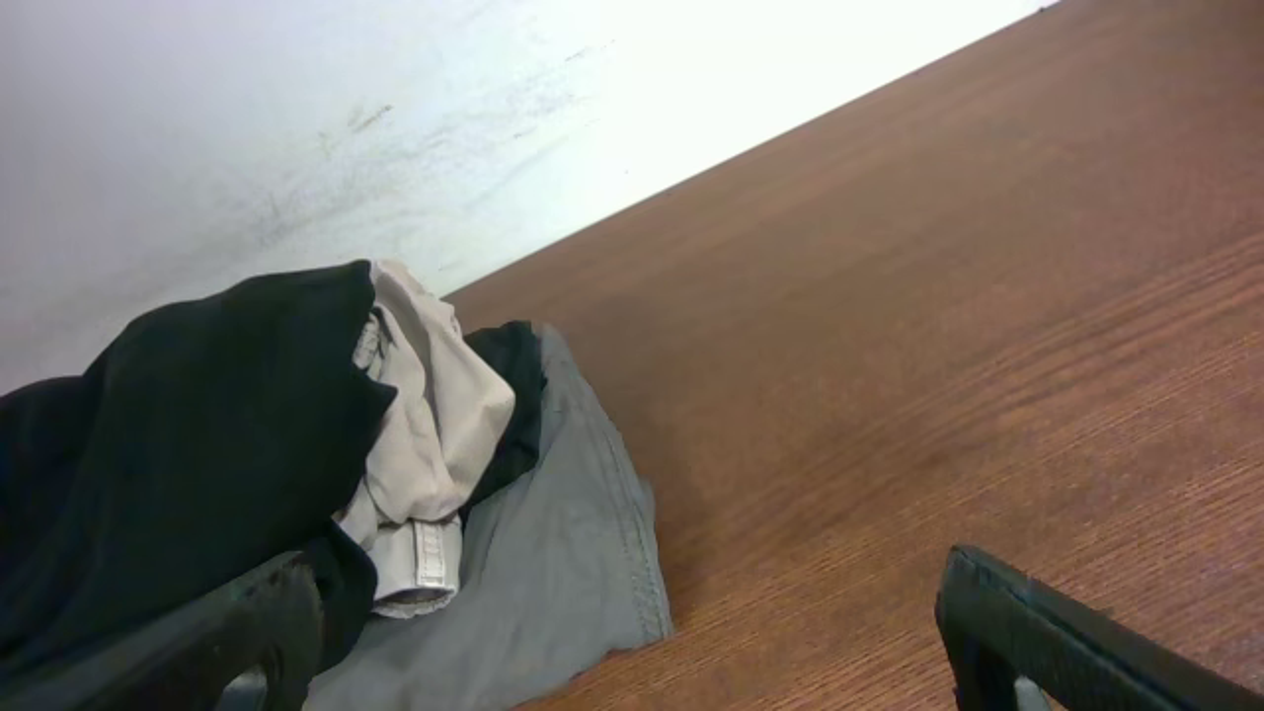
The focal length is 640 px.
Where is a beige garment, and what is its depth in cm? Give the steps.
Location: (445, 421)
Edge pixels: (413, 616), (440, 301)
Span in pixels = sqrt((440 - 413)**2 + (616 - 301)**2) = 316 px
Physical span ~ 13.2 cm
Depth = focal length * physical span / span in pixels = 640 * 13.2 / 316 = 26.7 cm
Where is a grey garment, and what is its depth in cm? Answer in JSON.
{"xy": [559, 601], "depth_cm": 24.6}
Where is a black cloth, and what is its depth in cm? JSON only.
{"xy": [182, 455], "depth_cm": 21.5}
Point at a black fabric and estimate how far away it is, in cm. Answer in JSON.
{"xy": [506, 346], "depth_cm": 37.5}
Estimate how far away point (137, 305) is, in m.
0.55
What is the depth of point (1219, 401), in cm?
25.9
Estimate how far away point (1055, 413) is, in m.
0.28
